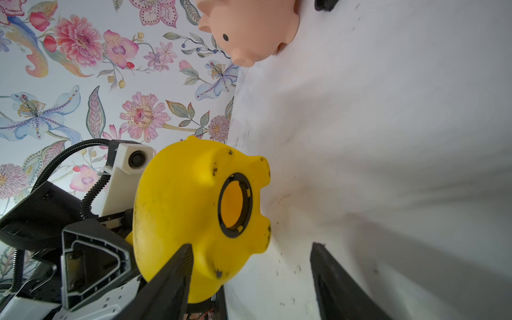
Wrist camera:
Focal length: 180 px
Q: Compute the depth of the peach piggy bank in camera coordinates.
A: I'd say 7.2 in.
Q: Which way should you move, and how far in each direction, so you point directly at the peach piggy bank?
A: Move 0.1 in to the left and 4.5 in up to align with the peach piggy bank.
